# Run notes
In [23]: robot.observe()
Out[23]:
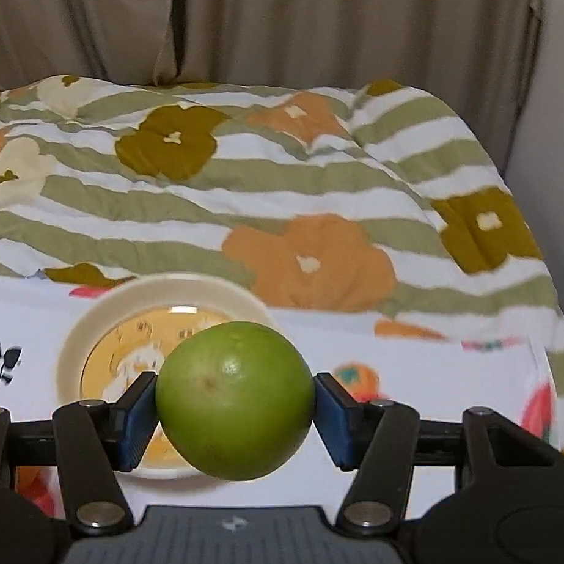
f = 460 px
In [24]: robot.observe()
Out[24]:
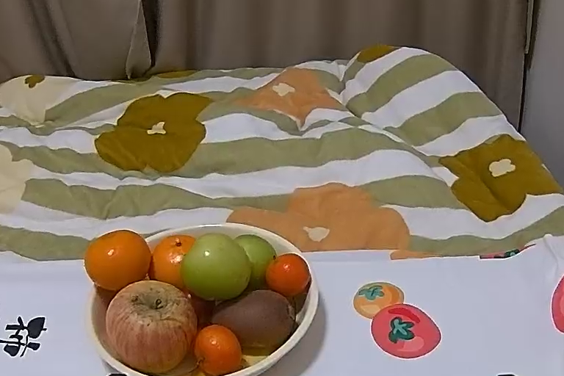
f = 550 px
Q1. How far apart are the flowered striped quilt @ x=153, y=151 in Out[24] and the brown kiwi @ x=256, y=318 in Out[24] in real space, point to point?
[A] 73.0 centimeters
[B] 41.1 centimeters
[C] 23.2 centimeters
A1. A

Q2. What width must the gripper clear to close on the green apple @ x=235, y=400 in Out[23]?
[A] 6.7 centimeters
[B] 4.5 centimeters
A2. B

